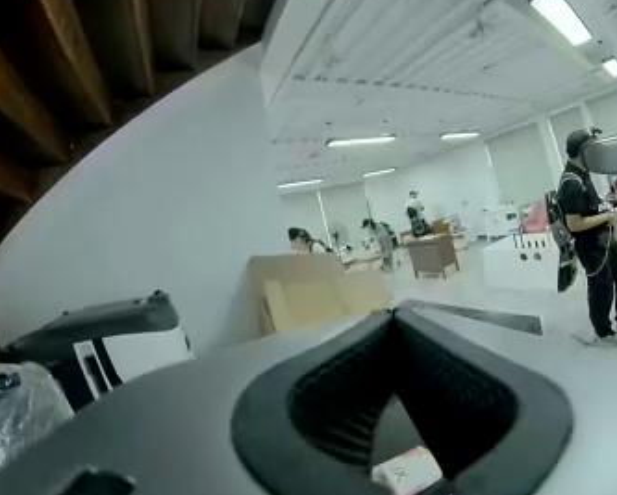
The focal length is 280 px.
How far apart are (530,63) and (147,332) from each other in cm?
421.0

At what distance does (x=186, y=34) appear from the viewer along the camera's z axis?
1060mm

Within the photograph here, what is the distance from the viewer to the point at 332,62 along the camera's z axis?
6.863ft

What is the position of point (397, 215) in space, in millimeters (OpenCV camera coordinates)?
(1854, -626, 5649)

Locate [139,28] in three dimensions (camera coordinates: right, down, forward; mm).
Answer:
(-695, -754, 810)

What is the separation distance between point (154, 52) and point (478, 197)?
5758 mm

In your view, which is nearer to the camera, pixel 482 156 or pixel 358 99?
pixel 358 99

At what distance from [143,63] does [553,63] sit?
421.3 centimetres

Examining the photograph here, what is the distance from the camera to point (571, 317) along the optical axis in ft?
6.478

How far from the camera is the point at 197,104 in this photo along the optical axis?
149.5cm

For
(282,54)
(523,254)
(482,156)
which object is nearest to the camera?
(282,54)

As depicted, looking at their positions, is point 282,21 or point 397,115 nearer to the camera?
point 282,21

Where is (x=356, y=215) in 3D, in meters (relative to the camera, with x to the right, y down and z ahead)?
(1.023, -0.664, 5.956)

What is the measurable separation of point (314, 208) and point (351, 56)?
4.079m

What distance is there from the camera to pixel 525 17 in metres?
1.121

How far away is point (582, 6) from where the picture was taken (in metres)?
1.019

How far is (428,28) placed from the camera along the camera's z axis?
63.84 inches

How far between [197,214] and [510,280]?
3.714 meters

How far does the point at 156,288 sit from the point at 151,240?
0.250m

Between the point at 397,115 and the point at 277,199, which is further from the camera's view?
the point at 397,115

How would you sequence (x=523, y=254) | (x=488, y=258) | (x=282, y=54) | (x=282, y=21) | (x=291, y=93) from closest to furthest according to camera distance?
(x=282, y=21)
(x=282, y=54)
(x=291, y=93)
(x=523, y=254)
(x=488, y=258)

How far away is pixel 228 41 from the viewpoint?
135.5cm

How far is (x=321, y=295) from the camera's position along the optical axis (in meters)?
1.235
